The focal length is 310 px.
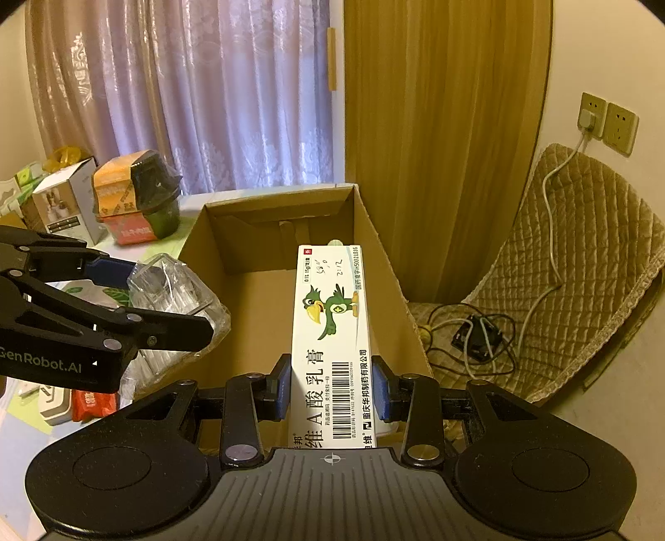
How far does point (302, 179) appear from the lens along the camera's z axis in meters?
1.532

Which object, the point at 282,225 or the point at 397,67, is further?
the point at 397,67

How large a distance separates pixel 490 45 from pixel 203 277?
0.728 metres

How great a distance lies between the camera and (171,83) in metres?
1.107

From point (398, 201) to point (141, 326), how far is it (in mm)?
710

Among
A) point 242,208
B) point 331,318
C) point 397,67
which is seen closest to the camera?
point 331,318

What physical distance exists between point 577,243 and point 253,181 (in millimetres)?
1465

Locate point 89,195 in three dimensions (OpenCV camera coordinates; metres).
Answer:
(-0.546, -0.209, 0.528)

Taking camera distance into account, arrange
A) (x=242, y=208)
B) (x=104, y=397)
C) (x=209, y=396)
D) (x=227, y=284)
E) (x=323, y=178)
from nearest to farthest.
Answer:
(x=209, y=396) < (x=104, y=397) < (x=242, y=208) < (x=227, y=284) < (x=323, y=178)

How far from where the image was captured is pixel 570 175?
0.458m

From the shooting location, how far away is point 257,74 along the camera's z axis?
3.777ft

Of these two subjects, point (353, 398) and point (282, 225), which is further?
point (282, 225)

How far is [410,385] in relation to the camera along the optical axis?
0.095m

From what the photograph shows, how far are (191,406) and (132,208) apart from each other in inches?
21.41

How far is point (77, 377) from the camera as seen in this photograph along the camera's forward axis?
7.1cm

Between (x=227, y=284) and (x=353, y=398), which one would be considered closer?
(x=353, y=398)

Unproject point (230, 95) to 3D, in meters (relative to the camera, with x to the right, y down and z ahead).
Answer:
(-0.473, -0.911, 1.225)

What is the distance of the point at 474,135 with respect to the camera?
61.0cm

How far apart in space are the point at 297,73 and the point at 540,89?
40.91 inches

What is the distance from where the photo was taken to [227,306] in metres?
0.423

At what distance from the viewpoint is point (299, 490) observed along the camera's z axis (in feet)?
0.152

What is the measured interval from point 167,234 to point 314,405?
0.569 meters

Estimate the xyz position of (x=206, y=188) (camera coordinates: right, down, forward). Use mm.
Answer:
(-660, -529, 1514)
